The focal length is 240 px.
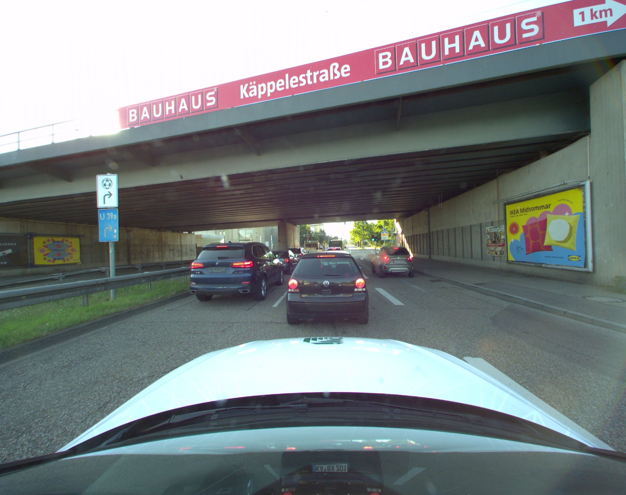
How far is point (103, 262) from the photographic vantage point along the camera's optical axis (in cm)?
2773

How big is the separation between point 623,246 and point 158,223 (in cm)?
3583

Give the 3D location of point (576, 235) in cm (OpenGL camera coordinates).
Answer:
(843, 39, -745)

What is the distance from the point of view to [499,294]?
7.04 meters

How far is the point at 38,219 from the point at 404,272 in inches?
1247

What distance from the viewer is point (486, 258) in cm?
1270

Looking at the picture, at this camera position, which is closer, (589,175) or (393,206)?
(589,175)

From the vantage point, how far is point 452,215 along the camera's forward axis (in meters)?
16.5

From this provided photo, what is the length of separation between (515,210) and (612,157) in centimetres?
387

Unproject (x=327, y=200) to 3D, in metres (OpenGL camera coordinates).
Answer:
(1.15, 3.57, -18.45)

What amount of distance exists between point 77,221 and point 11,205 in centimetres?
913

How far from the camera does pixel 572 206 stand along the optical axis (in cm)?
760

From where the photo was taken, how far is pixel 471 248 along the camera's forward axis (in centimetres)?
1413

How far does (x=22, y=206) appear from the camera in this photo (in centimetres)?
1707

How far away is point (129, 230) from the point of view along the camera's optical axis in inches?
1205

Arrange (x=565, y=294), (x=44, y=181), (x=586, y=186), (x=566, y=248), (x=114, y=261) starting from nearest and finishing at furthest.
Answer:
(x=565, y=294) → (x=586, y=186) → (x=566, y=248) → (x=44, y=181) → (x=114, y=261)

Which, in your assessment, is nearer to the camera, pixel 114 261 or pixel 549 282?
pixel 549 282

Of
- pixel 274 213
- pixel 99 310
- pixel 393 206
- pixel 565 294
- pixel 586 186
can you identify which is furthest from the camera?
pixel 274 213

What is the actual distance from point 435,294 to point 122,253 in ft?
115

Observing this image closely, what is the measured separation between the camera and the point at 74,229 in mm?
24954

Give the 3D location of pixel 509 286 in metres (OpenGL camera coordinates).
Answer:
(6.26, -1.23, -7.53)

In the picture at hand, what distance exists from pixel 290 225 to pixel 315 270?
1134 inches

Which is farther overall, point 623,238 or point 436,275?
point 436,275
